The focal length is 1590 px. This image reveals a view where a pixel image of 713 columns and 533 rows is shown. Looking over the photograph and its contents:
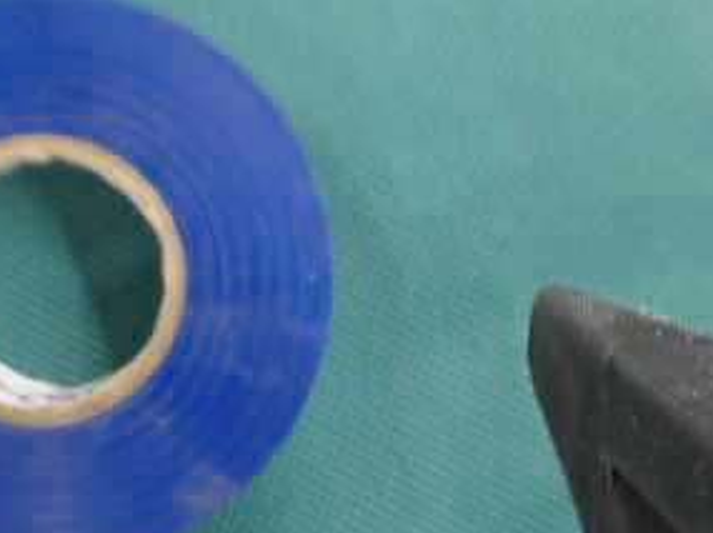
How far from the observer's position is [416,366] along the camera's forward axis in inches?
8.90

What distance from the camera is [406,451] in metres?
0.226

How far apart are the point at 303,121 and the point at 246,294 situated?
0.105 feet

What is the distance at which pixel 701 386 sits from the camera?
0.129m

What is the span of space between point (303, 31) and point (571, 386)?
0.289 feet

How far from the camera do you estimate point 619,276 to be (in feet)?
0.747

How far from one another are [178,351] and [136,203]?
2.0cm

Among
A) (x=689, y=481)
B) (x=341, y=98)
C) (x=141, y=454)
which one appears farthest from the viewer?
(x=341, y=98)

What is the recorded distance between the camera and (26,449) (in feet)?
0.668

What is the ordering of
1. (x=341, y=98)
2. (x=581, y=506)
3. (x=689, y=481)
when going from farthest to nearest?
(x=341, y=98) → (x=581, y=506) → (x=689, y=481)

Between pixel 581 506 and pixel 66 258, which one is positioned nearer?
pixel 581 506

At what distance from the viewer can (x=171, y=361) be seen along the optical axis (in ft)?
0.670

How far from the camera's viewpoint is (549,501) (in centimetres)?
22.8

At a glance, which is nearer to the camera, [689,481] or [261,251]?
[689,481]

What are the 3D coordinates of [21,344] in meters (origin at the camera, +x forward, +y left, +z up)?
(0.223, 0.047, -0.011)

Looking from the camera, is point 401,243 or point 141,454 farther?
point 401,243

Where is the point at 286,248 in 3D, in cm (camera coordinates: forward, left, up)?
(20.5, 0.9, 0.2)

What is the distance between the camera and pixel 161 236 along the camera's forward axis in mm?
205

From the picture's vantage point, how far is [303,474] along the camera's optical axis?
0.226 meters

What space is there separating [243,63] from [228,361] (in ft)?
0.149

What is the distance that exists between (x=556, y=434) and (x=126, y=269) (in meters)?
0.083

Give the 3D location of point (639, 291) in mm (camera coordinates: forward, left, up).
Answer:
(228, -40, -4)

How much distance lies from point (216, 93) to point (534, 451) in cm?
6.9
